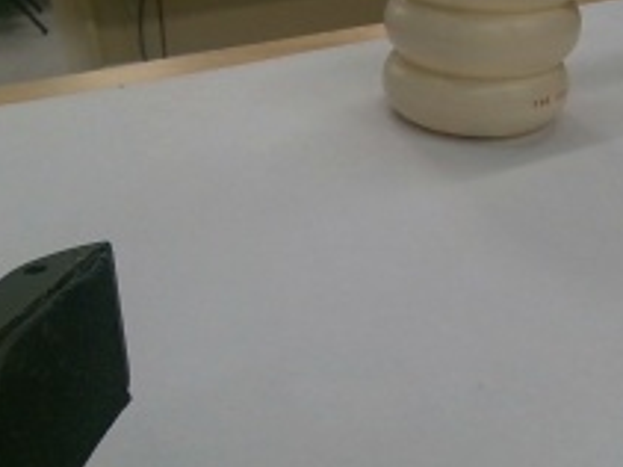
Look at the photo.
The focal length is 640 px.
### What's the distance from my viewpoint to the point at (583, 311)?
Depth: 21.6 cm.

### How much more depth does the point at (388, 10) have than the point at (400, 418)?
Around 15.5 cm, I think.

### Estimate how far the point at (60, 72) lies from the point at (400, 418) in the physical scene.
Approximately 267.0 cm.

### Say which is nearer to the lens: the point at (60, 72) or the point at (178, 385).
The point at (178, 385).

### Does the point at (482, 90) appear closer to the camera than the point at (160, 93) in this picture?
yes

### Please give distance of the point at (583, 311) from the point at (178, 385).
Estimated: 13.8 cm.

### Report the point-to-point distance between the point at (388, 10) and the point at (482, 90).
6.7 cm

